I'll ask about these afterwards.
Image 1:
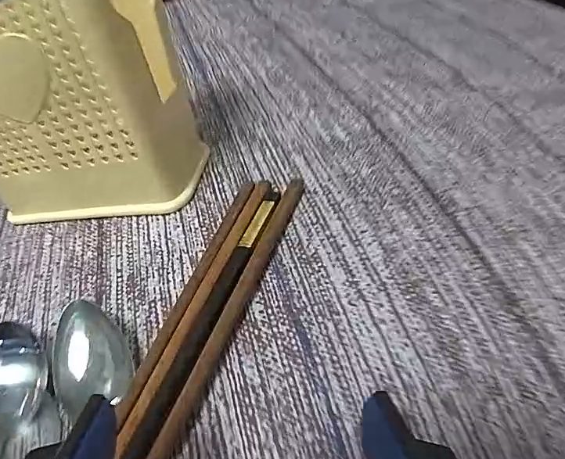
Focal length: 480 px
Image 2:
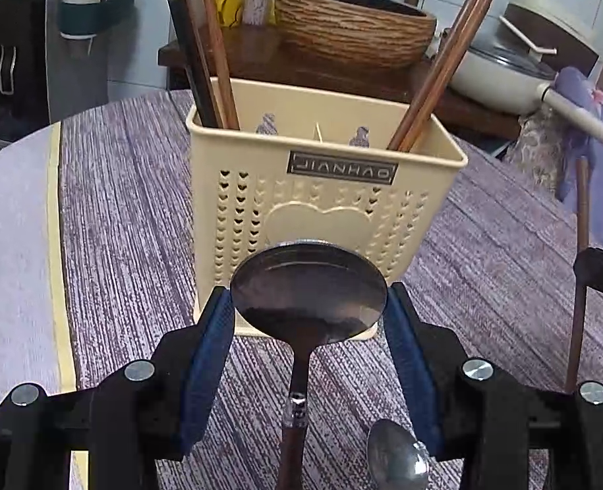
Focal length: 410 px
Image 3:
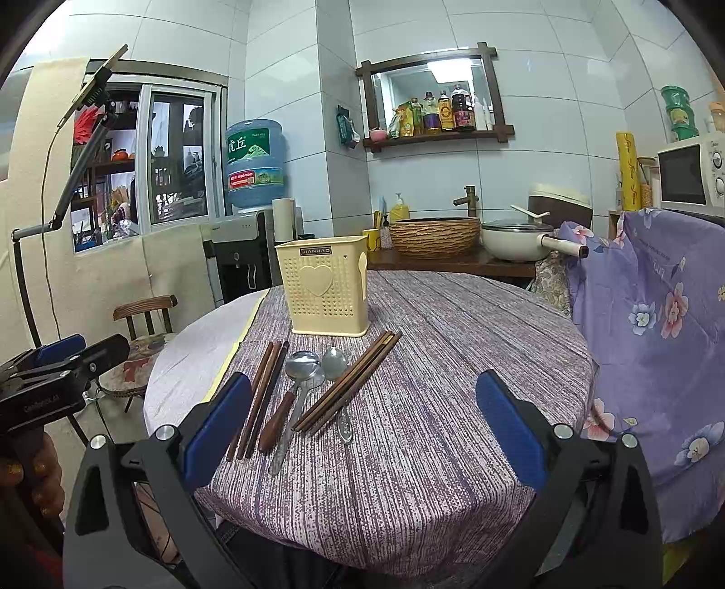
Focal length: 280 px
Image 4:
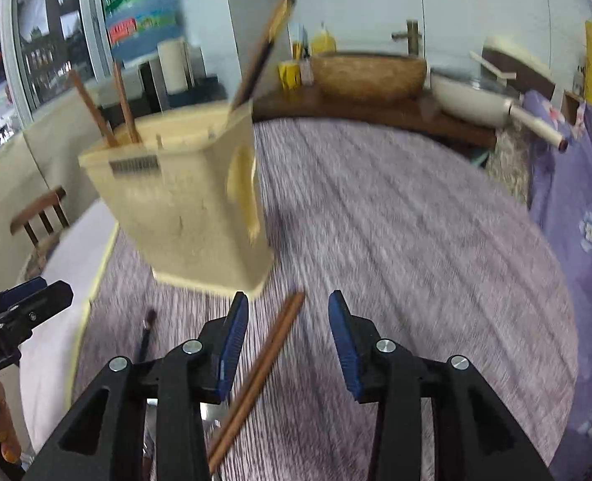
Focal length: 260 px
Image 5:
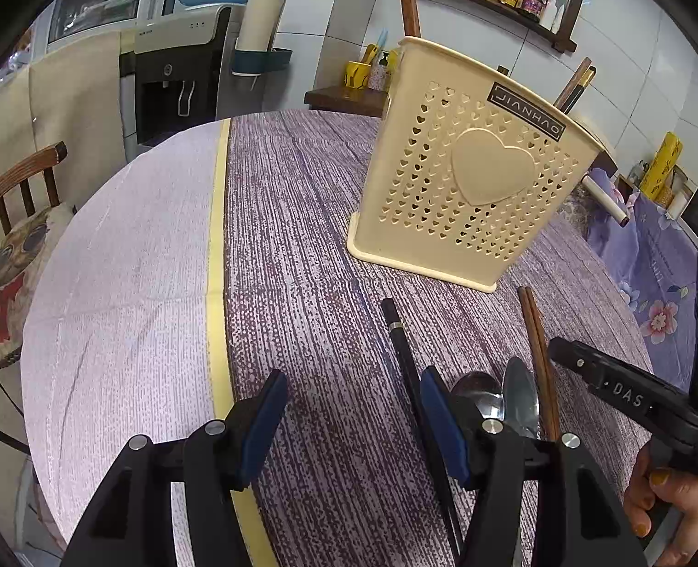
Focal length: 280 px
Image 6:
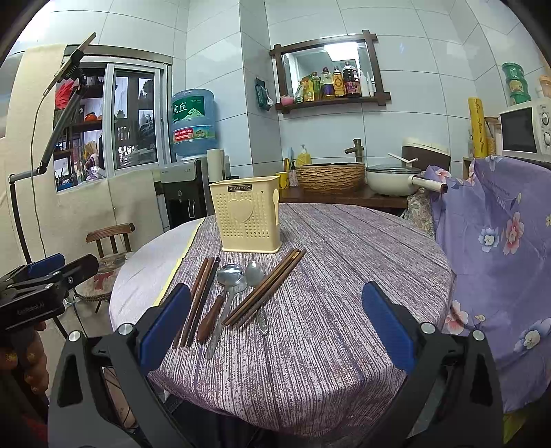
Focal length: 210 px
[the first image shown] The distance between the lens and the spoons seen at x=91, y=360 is 171 mm.
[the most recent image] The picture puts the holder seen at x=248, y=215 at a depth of 431 mm.
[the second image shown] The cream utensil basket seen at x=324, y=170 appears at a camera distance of 188 mm.
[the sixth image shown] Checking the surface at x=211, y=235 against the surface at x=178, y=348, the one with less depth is the surface at x=178, y=348.
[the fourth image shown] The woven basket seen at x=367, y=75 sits 559 mm from the camera.
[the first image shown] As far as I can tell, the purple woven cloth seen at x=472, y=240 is 201 mm from the camera.
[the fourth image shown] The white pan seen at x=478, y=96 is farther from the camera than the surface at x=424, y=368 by 362 mm.
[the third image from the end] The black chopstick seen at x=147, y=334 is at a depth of 204 mm.
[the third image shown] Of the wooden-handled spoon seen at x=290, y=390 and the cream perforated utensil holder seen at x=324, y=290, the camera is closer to the wooden-handled spoon.
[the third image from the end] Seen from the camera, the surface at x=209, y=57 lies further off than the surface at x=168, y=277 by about 452 mm.
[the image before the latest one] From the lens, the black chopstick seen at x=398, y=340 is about 161 mm away.
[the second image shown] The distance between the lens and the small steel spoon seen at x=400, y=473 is 205 mm.
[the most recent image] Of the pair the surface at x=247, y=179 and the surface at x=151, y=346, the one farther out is the surface at x=247, y=179.
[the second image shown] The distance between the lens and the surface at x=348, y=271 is 115 mm.
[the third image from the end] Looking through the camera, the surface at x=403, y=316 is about 200 mm away.
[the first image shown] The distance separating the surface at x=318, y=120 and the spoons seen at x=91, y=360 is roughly 195 mm.
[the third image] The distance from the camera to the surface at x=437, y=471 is 184 mm.
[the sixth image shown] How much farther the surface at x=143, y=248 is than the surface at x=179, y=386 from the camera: 374 mm.
